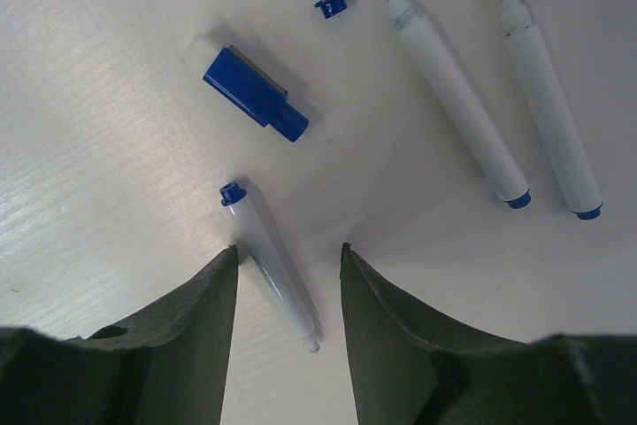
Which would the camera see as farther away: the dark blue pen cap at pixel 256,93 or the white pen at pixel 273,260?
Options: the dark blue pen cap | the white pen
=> the white pen
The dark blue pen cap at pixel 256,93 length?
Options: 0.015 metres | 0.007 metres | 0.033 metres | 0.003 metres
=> 0.033 metres
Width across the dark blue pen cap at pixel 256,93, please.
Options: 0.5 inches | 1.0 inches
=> 0.5 inches
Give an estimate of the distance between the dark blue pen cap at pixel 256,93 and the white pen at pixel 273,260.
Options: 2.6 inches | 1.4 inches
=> 2.6 inches
